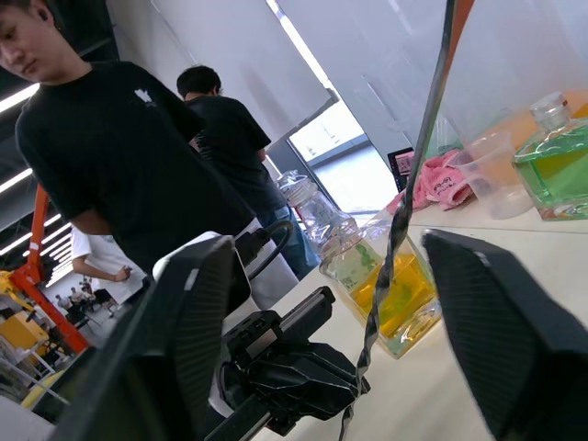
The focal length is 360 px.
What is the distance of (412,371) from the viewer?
0.342 meters

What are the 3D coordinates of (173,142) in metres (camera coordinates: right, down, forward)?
(-0.310, -0.194, 0.947)

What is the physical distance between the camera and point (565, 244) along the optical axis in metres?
0.355

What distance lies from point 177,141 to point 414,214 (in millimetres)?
632

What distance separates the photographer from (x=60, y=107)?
892 mm

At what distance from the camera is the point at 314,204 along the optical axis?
42.0cm

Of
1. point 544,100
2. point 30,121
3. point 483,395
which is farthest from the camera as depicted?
point 30,121

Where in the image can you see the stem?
(405, 197)

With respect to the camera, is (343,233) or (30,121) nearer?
(343,233)

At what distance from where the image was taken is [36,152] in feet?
2.912

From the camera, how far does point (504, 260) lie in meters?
0.074

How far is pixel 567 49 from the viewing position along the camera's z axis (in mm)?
464

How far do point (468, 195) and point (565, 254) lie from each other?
21.8 centimetres

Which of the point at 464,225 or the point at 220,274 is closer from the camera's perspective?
the point at 220,274

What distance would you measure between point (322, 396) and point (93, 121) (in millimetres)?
954

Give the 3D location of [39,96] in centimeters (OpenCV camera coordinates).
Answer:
(-62.9, -30.2, 89.6)

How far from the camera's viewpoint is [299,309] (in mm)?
231
